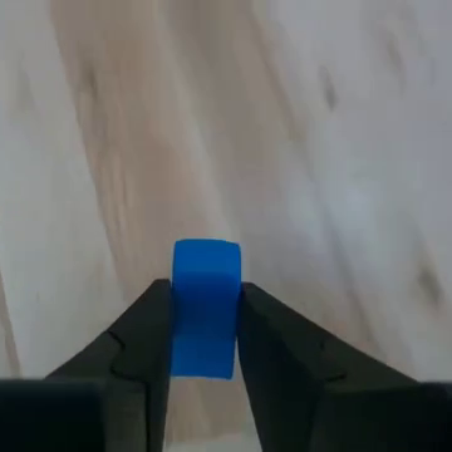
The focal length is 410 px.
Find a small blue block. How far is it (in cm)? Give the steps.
Position in the image: (206, 270)
Endpoints: (205, 375), (207, 240)
Size in pixels = √((207 − 205)² + (375 − 240)²) = 135 px
Physical size ≈ 3.7 cm
Distance = focal length × physical size / size in pixels = 410 × 3.7 / 135 = 11.2 cm
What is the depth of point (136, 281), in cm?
14.7
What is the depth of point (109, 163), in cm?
15.5
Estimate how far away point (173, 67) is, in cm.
15.8
